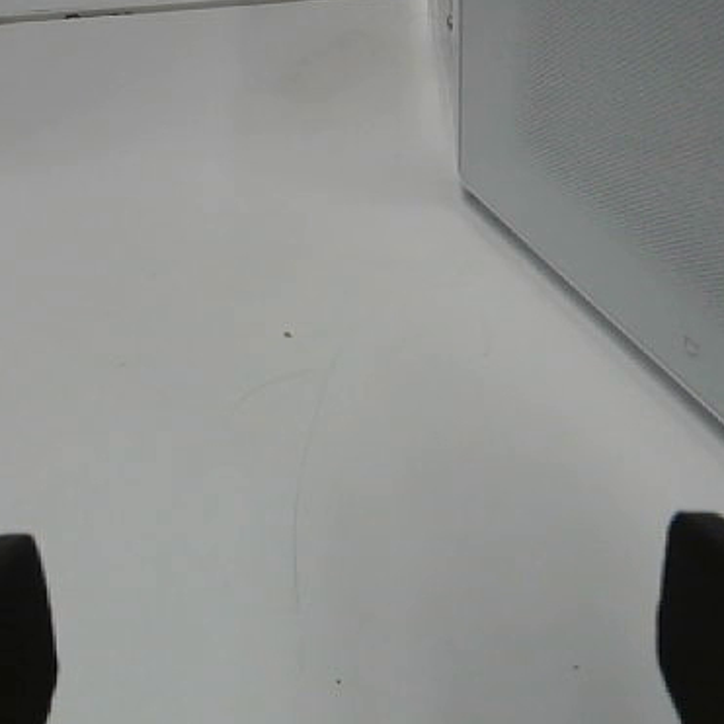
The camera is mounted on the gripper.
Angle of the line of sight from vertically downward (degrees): 41 degrees
